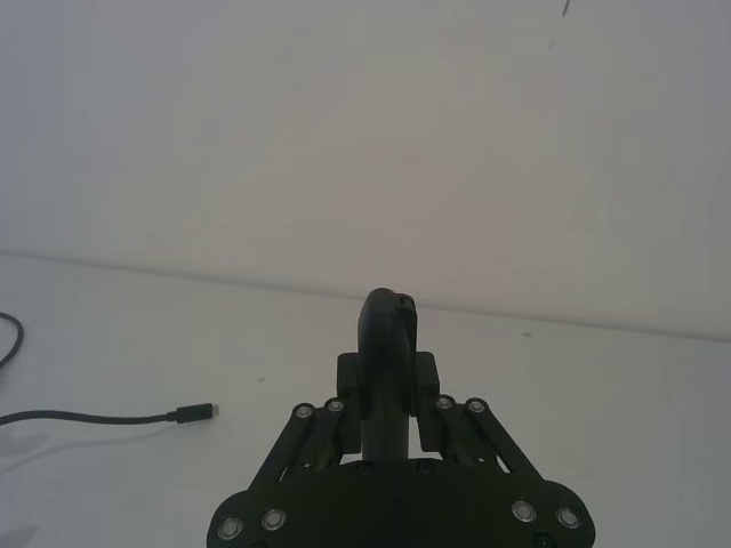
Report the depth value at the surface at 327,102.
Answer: 20.1 inches
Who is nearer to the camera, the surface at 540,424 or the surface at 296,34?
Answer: the surface at 540,424
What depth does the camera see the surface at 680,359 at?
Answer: 19.1 inches
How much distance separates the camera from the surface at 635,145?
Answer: 18.9 inches
